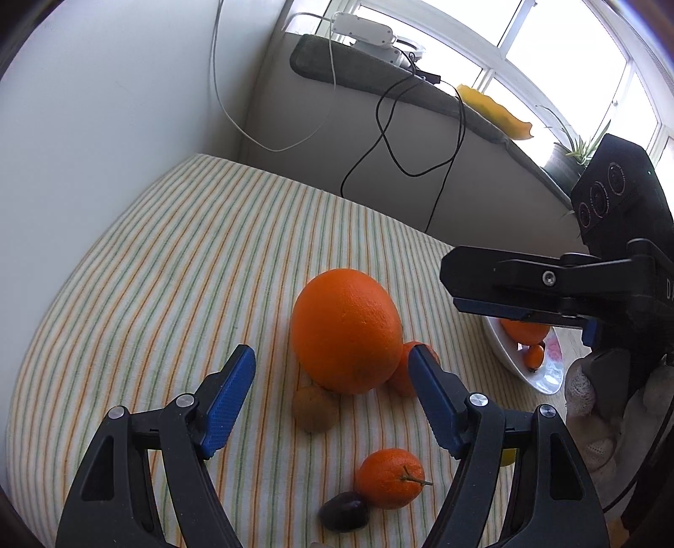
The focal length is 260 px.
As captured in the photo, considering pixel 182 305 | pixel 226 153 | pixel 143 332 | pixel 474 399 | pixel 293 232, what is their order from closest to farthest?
pixel 474 399
pixel 143 332
pixel 182 305
pixel 293 232
pixel 226 153

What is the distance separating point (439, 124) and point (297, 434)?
0.494 m

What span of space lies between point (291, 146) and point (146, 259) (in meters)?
0.371

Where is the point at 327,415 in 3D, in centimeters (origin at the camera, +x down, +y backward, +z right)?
(7.0, -12.3, -0.3)

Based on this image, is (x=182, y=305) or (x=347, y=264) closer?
(x=182, y=305)

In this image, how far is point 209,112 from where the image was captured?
0.253 metres

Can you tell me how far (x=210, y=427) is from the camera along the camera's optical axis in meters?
0.062

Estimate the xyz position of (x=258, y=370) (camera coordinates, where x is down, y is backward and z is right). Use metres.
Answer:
(0.052, -0.141, -0.043)

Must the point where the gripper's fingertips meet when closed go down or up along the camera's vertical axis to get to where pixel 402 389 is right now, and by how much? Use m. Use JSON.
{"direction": "down", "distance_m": 0.038}

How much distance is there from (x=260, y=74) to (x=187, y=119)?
222 millimetres

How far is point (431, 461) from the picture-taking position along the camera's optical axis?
0.133 meters

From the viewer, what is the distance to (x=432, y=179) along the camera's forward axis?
0.463 m

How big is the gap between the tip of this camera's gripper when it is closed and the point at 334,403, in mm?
31

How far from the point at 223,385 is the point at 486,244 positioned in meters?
0.657

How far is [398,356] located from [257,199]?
0.198 meters

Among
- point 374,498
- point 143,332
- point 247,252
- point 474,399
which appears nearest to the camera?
point 474,399

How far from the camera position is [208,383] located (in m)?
0.080

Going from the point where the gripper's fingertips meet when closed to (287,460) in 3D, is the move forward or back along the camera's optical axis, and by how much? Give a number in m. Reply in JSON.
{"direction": "back", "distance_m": 0.018}

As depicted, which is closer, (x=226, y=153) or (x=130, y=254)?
(x=130, y=254)

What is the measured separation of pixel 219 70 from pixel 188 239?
0.225 m

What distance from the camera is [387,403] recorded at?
157 millimetres

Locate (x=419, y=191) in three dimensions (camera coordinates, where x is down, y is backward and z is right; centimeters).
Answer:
(-18.1, -48.6, 17.8)

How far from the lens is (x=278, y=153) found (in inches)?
17.39

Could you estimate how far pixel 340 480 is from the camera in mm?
113

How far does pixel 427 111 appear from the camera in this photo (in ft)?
1.192

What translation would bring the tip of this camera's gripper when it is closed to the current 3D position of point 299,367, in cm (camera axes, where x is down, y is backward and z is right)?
(1.9, -2.2, -2.0)

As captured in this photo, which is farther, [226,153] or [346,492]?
[226,153]
